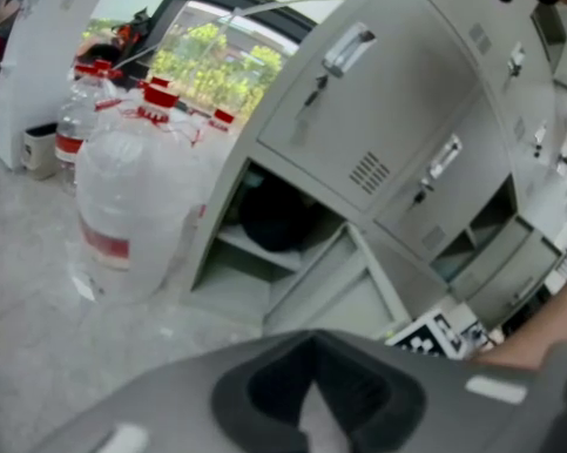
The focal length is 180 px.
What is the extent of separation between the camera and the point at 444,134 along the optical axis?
0.261 meters

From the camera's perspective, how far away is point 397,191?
33.1cm

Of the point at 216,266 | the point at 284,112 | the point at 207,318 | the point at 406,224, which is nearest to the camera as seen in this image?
the point at 284,112

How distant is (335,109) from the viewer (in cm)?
26.5

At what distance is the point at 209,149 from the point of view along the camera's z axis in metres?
0.412

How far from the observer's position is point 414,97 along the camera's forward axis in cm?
23.8

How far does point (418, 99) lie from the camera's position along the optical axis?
0.780ft

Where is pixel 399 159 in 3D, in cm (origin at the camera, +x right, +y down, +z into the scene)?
(22.4, -14.0, 29.7)

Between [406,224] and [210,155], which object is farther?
[210,155]

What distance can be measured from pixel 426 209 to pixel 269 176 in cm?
39.7

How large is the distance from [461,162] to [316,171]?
1.169 feet

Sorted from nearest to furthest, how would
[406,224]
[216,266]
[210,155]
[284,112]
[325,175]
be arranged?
[284,112] → [325,175] → [406,224] → [210,155] → [216,266]

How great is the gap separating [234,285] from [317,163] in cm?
47.5

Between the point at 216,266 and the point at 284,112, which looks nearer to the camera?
the point at 284,112

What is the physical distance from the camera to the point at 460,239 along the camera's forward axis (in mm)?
564

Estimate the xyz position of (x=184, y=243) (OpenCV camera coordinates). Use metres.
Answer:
(-0.305, 0.048, 0.521)

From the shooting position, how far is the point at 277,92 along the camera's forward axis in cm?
25.5

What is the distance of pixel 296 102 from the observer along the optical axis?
10.34 inches

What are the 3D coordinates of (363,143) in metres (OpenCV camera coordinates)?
(0.140, -0.155, 0.289)

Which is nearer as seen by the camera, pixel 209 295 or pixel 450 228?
pixel 450 228

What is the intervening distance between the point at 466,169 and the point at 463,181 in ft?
0.102

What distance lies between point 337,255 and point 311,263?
85mm

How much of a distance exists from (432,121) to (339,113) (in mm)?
197
